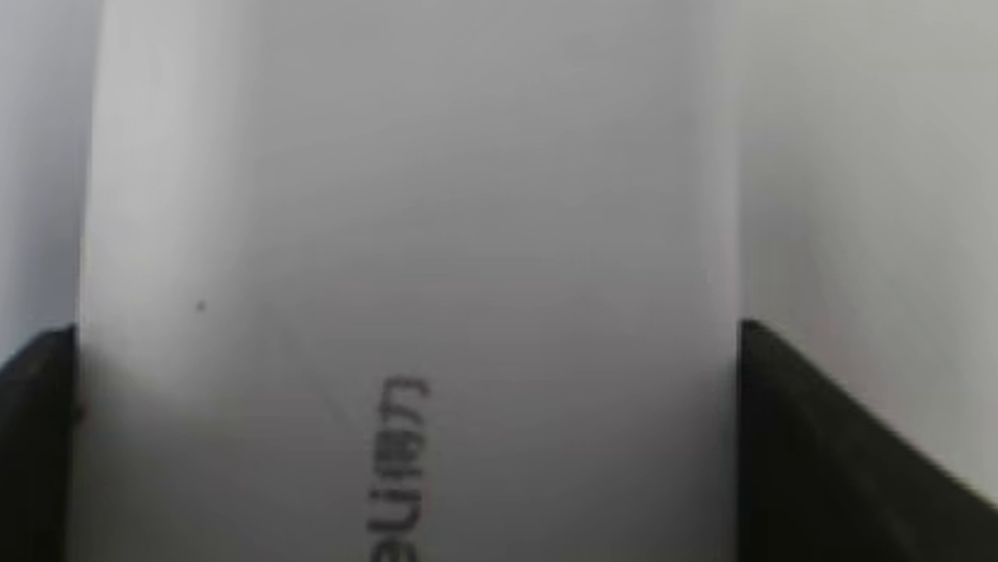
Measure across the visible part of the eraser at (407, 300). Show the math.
Actual span ≈ 6.0 cm
Endpoints: (81, 298), (738, 303)
Span in pixels = √((738 - 81)² + (303 - 298)²) = 657 px
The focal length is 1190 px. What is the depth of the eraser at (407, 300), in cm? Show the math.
Distance from the camera = focal length · actual span / span in pixels = 1190 · 6.0 / 657 = 10.9 cm
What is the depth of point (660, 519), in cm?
10.4
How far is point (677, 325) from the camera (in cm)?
10.7
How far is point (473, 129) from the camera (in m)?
0.108
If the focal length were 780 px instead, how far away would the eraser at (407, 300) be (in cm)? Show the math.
Distance from the camera = focal length · actual span / span in pixels = 780 · 6.0 / 657 = 7.1 cm
